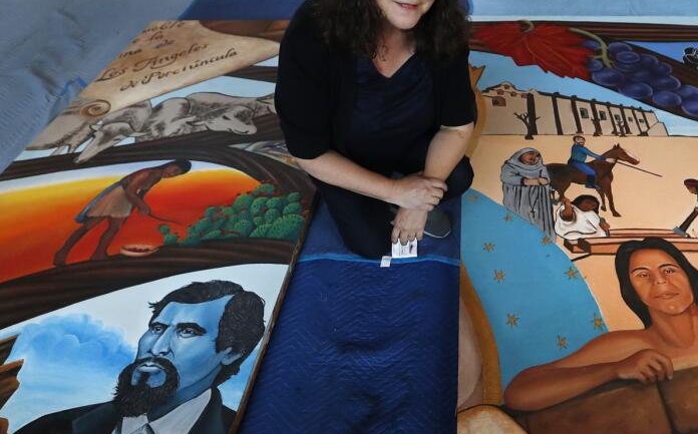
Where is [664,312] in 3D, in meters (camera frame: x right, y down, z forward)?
(0.99, 0.30, 1.65)

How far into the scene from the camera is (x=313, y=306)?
1978 millimetres

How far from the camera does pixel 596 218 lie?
1.96 m

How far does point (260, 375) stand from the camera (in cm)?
185

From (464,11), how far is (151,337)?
143cm

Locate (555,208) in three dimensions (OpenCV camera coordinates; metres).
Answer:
(0.78, -0.03, 2.04)

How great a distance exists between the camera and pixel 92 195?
98.9 inches

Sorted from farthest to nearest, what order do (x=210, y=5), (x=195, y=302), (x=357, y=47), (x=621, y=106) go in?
(x=210, y=5) → (x=621, y=106) → (x=195, y=302) → (x=357, y=47)

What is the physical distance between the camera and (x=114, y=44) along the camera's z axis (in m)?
3.63

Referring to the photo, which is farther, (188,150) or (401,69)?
(188,150)

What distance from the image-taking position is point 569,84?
262 centimetres

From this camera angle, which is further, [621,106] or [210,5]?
[210,5]

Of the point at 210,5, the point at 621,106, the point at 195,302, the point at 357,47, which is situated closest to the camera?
the point at 357,47

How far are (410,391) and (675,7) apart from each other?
2.89 m

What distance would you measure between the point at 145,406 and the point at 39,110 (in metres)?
2.01

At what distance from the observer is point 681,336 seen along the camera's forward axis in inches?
62.2

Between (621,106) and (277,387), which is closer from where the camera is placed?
(277,387)

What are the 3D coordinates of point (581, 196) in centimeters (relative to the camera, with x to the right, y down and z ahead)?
(89, -8, 206)

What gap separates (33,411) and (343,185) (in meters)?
1.11

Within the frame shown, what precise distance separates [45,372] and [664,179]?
2.24 meters

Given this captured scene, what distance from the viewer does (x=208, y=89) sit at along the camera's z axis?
9.75 feet

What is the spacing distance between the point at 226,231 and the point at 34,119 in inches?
58.9

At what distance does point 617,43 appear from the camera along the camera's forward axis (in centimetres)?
282
